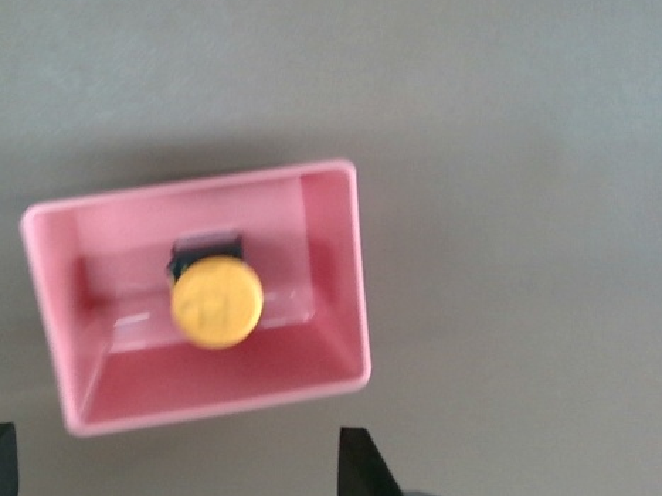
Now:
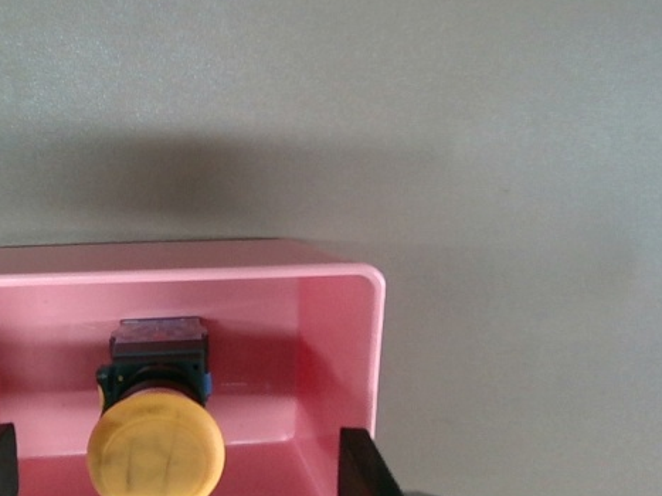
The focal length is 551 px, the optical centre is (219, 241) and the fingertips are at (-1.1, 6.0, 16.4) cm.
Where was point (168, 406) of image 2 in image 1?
[221, 264]
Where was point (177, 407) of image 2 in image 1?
[227, 264]
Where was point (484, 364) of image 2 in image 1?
[453, 246]
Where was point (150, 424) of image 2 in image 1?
[211, 277]
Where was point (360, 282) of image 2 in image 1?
[340, 173]
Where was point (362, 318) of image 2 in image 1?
[344, 201]
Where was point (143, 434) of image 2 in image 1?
[207, 284]
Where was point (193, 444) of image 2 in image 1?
[241, 286]
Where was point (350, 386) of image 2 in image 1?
[343, 254]
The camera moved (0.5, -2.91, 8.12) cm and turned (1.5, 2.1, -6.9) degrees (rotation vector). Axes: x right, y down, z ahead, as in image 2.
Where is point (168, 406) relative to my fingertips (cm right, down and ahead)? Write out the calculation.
In image 1: (221, 264)
Lens distortion: small
Corrected for the turn = (221, 264) rotated by (-1.5, -2.1, 6.9) degrees = (197, 277)
Parallax in y = 277 - 406 = -129 px
Pixels from centre = 277 - 241 = 36 px
Depth = (focal length × move down - pixels from centre × move ahead) / parallax = (551 × (-2.91) - 36 × 8.12) / (-129) = (-1603.41 - 292.32) / (-129) = -1895.73 / (-129) = 14.7 cm
Right of the camera = (x - centre x) × depth / focal length = (168 - 219) × 14.7 / 551 = -1.4 cm
Down from the camera = (y - centre y) × depth / focal length = (406 - 241) × 14.7 / 551 = 4.4 cm
Offset = (right, down, depth) - fingertips = (-1.4, 4.4, 14.7) - (-1.1, 6.0, 16.4) = (-0.3, -1.6, -1.7) cm
If I closed now, would that point be between the fingertips? maybe
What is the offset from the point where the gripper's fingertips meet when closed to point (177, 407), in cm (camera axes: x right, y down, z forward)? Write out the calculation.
In image 1: (227, 264)
Lens distortion: small
Corrected for the turn = (227, 264) rotated by (-1.5, -2.1, 6.9) degrees = (203, 278)
Parallax in y = 278 - 407 = -129 px
Pixels from centre = 278 - 241 = 37 px
Depth = (focal length × move down - pixels from centre × move ahead) / parallax = (551 × (-2.91) - 37 × 8.12) / (-129) = (-1603.41 - 300.44) / (-129) = -1903.85 / (-129) = 14.8 cm
Right of the camera = (x - centre x) × depth / focal length = (177 - 219) × 14.8 / 551 = -1.1 cm
Down from the camera = (y - centre y) × depth / focal length = (407 - 241) × 14.8 / 551 = 4.5 cm
Offset = (right, down, depth) - fingertips = (-1.1, 4.5, 14.8) - (-1.1, 6.0, 16.4) = (0.0, -1.5, -1.6) cm
If I closed now, would that point be between the fingertips? maybe
